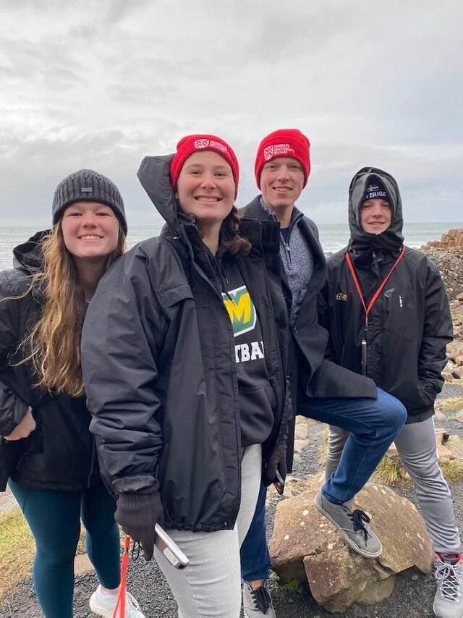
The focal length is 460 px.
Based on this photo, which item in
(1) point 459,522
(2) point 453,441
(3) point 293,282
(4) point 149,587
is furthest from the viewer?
(2) point 453,441

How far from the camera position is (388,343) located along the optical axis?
11.6 feet

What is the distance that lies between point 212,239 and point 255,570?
2.52 metres

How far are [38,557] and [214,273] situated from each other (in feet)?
7.07

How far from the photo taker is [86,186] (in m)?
2.68

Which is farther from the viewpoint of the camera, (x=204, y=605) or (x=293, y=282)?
(x=293, y=282)

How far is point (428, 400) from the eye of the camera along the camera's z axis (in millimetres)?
3541

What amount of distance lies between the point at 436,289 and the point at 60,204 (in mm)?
2757

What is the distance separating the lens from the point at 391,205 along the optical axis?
3.63 m

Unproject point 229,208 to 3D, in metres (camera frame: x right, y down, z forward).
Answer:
(-0.01, -0.58, 2.68)

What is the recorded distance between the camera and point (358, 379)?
3.30 metres

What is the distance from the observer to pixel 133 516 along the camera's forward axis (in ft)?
6.91

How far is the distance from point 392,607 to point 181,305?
10.5 feet

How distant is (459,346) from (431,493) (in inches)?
468

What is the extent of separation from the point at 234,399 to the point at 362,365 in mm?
1618

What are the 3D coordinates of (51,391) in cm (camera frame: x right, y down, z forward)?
(-104, 48, 269)

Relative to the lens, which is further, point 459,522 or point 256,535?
point 459,522

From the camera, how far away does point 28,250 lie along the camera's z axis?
2840mm

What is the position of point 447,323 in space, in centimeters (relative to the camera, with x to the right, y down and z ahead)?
(166, 11, 358)

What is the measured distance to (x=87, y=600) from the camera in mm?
3918

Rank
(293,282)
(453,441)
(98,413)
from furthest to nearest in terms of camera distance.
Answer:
(453,441), (293,282), (98,413)

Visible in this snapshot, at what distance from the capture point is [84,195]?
2662 mm

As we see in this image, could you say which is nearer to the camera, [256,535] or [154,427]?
[154,427]
